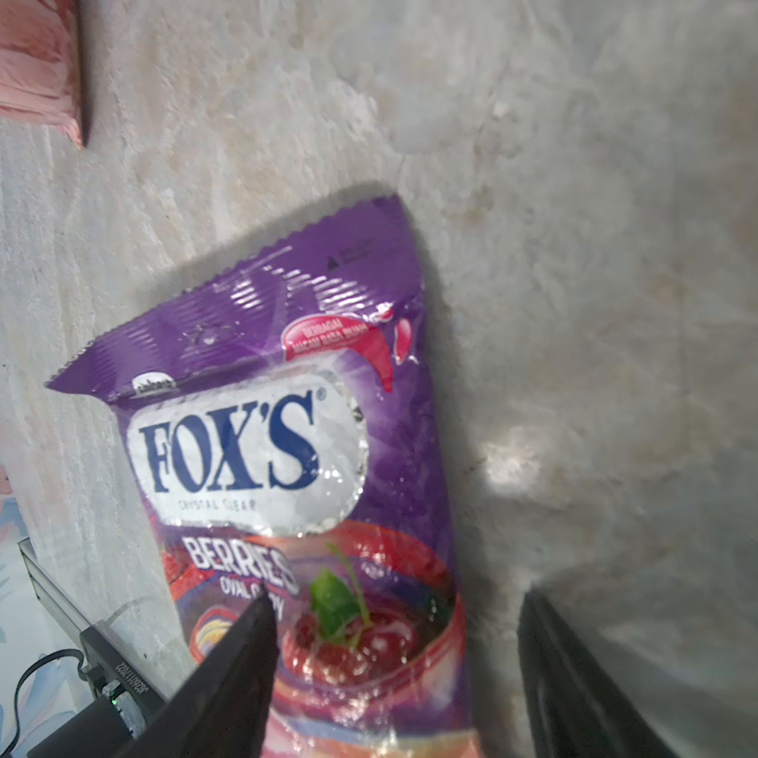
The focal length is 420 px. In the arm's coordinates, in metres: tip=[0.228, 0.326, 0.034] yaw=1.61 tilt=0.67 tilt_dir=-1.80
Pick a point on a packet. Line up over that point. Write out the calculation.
Packet: at (264, 385)
Going straight down, the gripper lands at: (394, 622)
Gap right in the picture ≈ -0.036 m
Gap up in the picture ≈ 0.045 m
Picture right, in the arm's axes = (cos(yaw), sin(yaw)) = (cos(1.61), sin(1.61)) = (-0.039, 0.999)
Picture up, in the arm's axes = (-sin(yaw), cos(yaw)) = (-0.999, -0.039)
Move = gap right · picture right + gap up · picture up = -0.036 · (-0.039, 0.999) + 0.045 · (-0.999, -0.039) = (-0.044, -0.038) m
Target = tip + move = (0.228, 0.326) + (-0.044, -0.038) = (0.184, 0.288) m
Length of the move = √((-0.044)² + (-0.038)²) = 0.058 m
Lined up before the move (within 0.02 m)? 0.058 ≥ 0.02, so no
